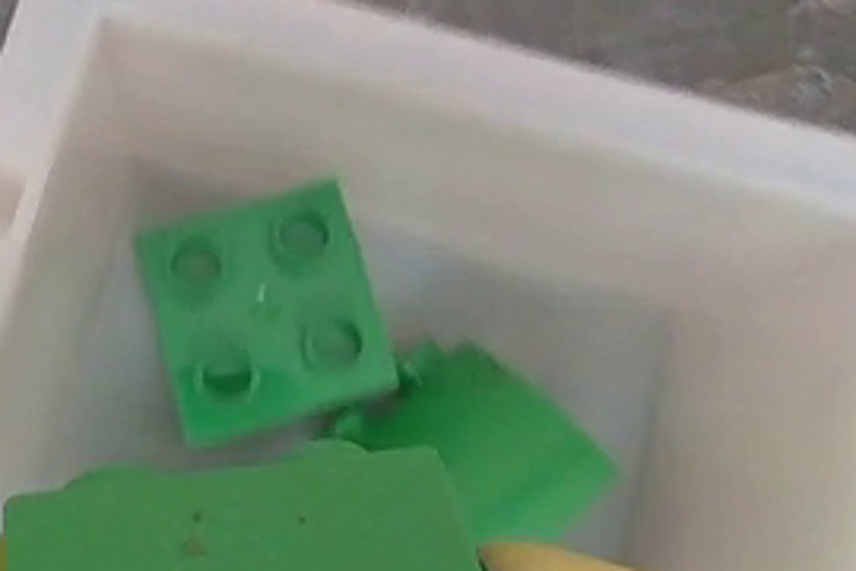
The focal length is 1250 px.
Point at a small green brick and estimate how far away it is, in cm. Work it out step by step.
Pixel: (261, 299)
Endpoints: (235, 208), (295, 419)
Apparent size = √((295 − 235)² + (419 − 208)²) = 219 px
Physical size ≈ 3.1 cm
Depth = focal length × physical size / apparent size = 1250 × 3.1 / 219 = 17.7 cm
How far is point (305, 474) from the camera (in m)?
0.082
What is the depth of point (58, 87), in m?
0.148
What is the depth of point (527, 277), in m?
0.219
